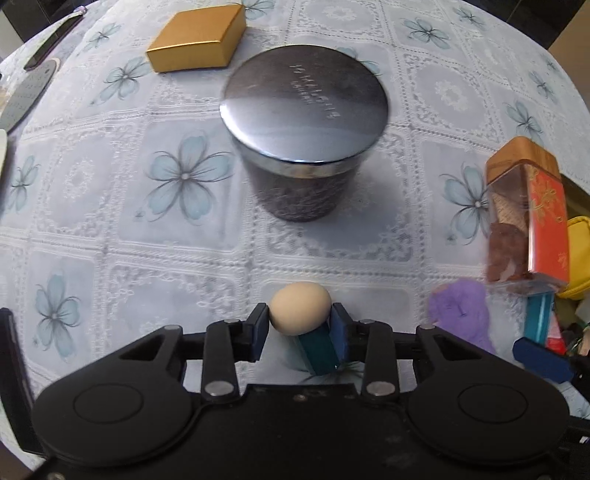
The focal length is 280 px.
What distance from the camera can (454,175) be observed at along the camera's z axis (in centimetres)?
21.6

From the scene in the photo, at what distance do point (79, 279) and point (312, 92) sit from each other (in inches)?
9.05

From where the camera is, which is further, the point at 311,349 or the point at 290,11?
the point at 290,11

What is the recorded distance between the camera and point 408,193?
20.9 centimetres

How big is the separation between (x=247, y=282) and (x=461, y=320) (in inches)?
6.62

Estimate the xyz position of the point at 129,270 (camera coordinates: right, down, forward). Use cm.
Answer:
(-13.3, 2.0, 18.4)

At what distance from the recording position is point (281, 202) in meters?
0.164

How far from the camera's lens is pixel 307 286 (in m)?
0.148

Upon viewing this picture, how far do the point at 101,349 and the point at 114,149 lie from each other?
18.0cm

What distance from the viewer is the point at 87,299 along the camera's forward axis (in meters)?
0.177

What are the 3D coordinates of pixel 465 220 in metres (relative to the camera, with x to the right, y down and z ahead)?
(0.141, -0.020, 0.207)

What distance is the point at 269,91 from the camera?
0.375 ft

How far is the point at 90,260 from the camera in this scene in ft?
0.602

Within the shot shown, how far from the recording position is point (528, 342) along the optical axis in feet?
0.465

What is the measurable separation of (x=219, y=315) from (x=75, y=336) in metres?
0.142

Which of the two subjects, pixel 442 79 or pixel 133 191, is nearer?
pixel 133 191

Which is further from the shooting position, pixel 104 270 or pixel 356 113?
pixel 104 270

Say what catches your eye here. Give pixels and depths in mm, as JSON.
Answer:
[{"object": "tan-headed sponge brush", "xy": [301, 313], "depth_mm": 139}]
